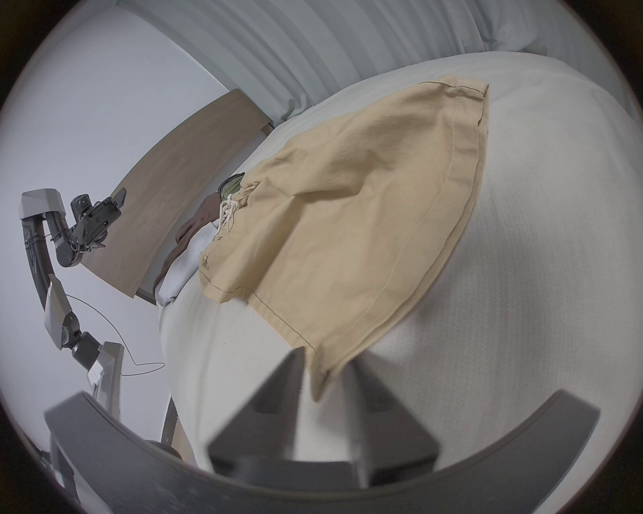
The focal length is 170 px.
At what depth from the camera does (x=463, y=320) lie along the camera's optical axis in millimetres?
66

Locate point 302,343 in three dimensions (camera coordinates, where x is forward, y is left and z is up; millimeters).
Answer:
(106, 11, -55)

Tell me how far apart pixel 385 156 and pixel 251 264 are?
0.16 meters

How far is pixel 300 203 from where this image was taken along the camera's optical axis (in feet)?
0.57

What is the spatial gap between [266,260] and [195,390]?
19.0 cm

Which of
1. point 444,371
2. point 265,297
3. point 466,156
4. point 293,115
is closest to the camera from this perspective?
point 444,371

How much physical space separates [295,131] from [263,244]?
0.64m

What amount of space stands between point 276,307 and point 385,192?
4.98 inches

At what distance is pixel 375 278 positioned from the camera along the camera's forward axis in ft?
0.32

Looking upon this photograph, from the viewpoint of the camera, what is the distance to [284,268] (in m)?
0.15

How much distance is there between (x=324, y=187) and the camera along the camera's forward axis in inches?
6.16

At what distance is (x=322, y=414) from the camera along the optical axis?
76mm

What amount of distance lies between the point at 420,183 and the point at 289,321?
141 mm

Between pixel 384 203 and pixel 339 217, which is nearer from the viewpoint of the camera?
pixel 384 203

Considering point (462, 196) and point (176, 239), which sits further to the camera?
point (176, 239)

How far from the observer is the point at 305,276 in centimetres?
13.4

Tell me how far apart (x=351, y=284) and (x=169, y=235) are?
103.7 cm

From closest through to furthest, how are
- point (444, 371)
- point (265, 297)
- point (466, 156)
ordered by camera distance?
point (444, 371) < point (466, 156) < point (265, 297)

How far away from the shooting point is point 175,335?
0.26m

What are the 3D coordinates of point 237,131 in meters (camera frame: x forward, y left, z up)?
(0.955, 0.570, 0.871)

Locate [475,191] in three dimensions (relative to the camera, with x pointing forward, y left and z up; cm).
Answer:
(8.5, -10.1, 4.4)

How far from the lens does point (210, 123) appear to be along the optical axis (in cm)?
82.0

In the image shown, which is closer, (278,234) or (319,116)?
(278,234)
